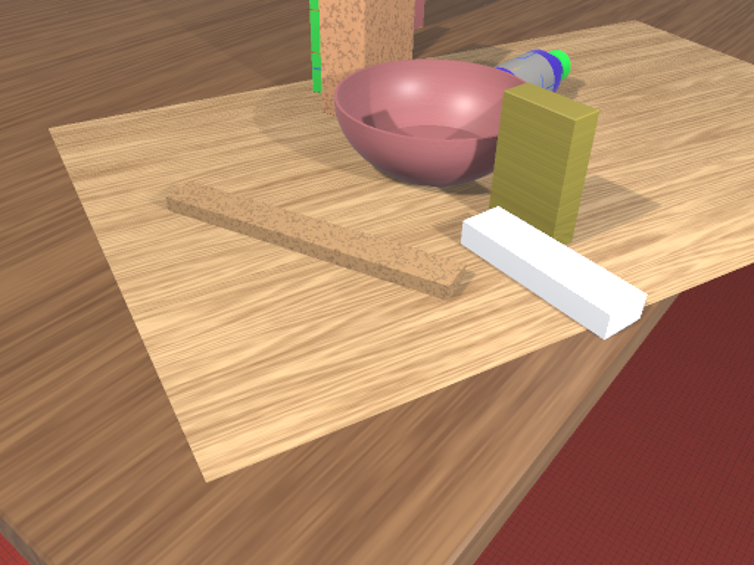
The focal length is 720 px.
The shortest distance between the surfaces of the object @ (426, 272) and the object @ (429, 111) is 0.068 m.
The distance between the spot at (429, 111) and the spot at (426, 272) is 0.237 m.
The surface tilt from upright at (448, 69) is 7°.
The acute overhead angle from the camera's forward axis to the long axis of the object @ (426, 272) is 63°.
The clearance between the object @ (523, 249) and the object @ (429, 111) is 0.038 m.
